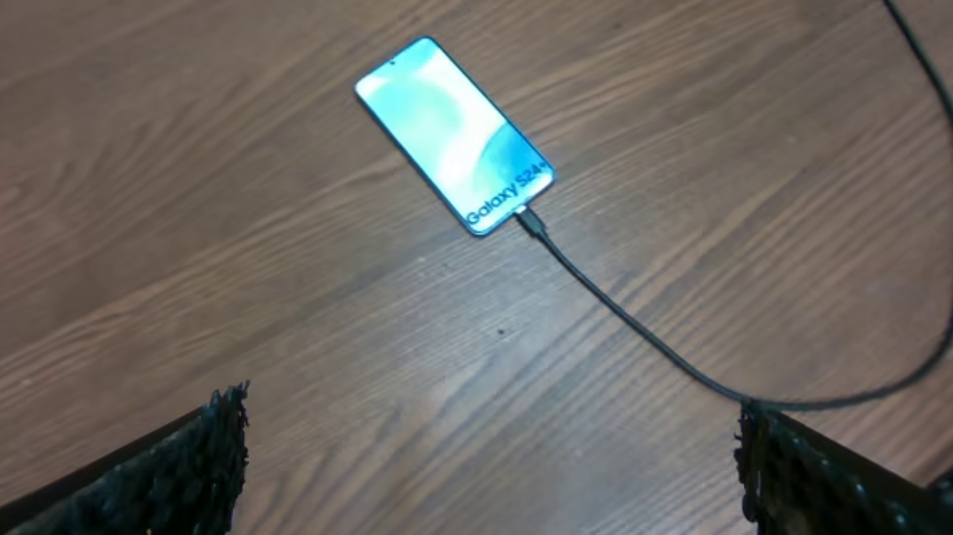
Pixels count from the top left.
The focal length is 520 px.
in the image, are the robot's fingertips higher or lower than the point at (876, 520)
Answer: Higher.
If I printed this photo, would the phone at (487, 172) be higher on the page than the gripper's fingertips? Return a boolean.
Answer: True.
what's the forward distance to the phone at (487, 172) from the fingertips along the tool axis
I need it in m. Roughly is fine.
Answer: 0.29 m.
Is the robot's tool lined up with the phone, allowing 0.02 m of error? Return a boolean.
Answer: False
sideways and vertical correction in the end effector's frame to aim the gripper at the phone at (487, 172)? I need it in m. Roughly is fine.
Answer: Left 0.01 m, then down 0.04 m.
